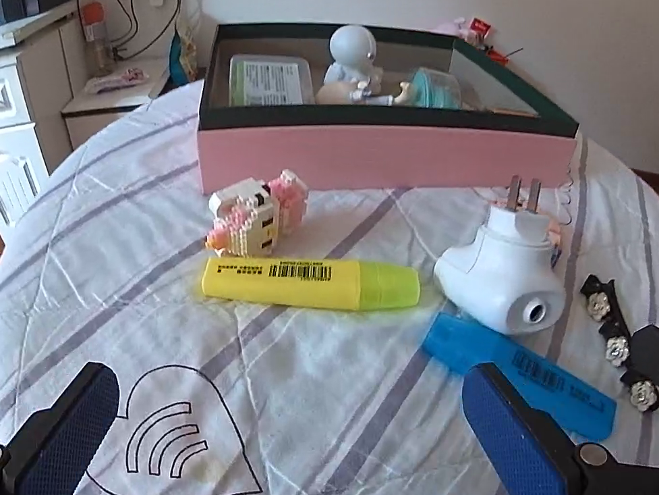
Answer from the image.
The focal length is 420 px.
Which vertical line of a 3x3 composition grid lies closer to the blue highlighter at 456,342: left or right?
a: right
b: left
a
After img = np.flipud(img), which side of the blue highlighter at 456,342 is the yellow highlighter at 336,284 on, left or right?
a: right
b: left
b
